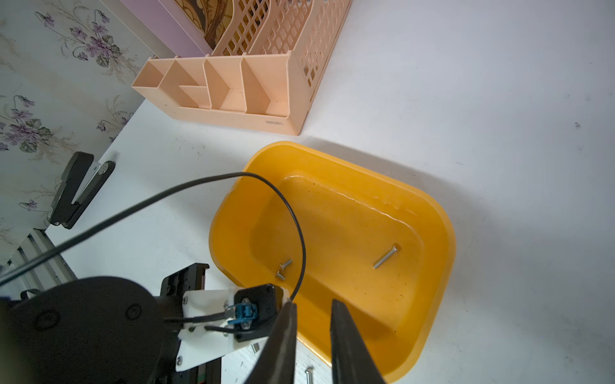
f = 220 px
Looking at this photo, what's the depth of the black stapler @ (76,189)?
439 millimetres

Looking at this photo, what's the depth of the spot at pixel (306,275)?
270 millimetres

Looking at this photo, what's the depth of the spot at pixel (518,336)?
197 millimetres

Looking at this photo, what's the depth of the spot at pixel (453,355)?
205 millimetres

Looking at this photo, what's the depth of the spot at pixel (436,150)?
281 millimetres

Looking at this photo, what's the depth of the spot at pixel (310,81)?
359 millimetres

